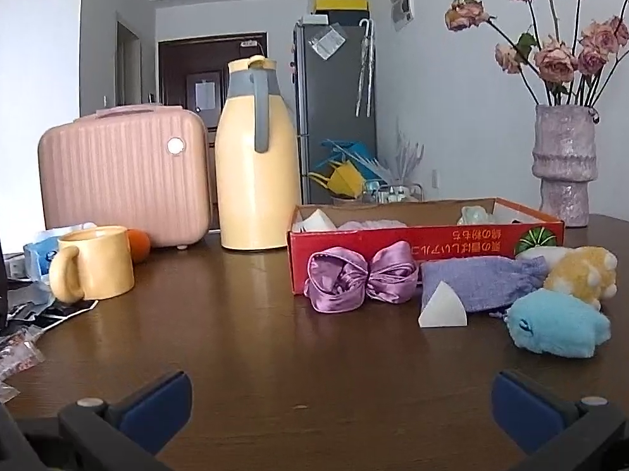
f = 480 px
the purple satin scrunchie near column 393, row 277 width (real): 2 inches
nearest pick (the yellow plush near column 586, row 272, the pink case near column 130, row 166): the yellow plush
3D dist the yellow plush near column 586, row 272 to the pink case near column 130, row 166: 26 inches
